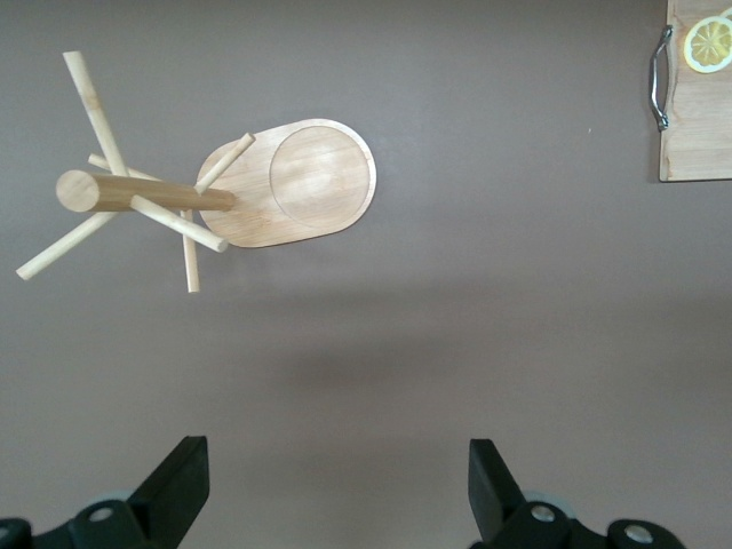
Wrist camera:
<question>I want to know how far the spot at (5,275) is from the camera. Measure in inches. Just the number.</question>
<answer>21.6</answer>
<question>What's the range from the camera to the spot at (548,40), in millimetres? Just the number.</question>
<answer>518</answer>
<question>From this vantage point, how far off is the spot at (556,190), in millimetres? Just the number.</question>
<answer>545</answer>
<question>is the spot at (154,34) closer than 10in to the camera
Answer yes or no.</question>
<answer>No.</answer>
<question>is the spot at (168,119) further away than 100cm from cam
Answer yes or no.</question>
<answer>No.</answer>
